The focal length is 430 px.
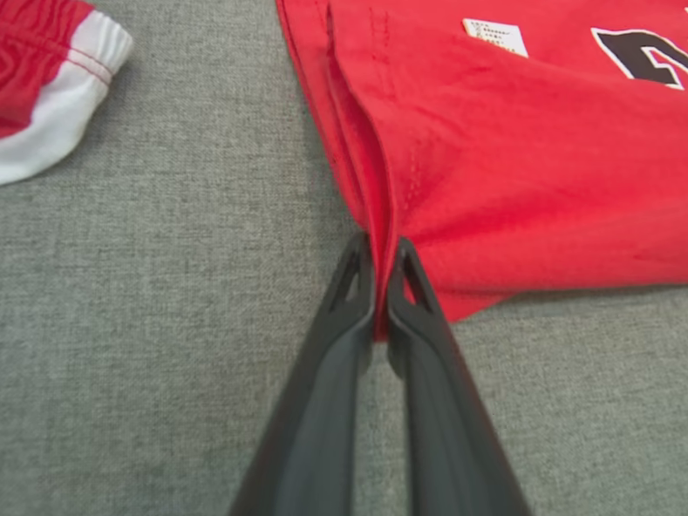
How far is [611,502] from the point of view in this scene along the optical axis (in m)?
0.118

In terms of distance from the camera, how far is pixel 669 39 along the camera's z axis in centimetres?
17.1

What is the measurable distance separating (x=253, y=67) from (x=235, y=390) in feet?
0.330

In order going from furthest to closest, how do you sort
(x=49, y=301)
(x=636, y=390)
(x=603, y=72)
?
(x=603, y=72) → (x=636, y=390) → (x=49, y=301)

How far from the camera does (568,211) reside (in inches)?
5.26

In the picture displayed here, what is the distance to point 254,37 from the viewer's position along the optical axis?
143mm

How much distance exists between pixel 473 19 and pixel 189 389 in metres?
0.160

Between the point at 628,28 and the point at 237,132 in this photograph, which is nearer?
the point at 237,132

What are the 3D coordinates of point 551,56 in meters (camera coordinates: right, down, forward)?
(0.080, -0.078, 0.154)

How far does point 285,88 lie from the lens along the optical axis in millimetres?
138

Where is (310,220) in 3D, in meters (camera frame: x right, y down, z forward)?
(-0.010, -0.011, 0.125)

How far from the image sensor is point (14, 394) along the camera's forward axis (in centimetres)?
10.0

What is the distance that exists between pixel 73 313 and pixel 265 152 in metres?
0.066

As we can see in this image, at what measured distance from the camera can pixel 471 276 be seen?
120 millimetres

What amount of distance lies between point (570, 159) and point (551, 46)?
52 millimetres

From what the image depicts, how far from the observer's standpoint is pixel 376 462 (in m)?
0.110

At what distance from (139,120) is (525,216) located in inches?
4.73

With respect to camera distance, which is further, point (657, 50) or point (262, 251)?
point (657, 50)

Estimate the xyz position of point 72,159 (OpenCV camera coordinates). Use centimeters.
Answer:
(-7.5, -2.7, 11.8)

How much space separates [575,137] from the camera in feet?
0.468

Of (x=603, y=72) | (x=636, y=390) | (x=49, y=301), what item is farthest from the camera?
(x=603, y=72)

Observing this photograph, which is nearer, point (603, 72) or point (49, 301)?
point (49, 301)

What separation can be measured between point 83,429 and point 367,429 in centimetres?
6.6
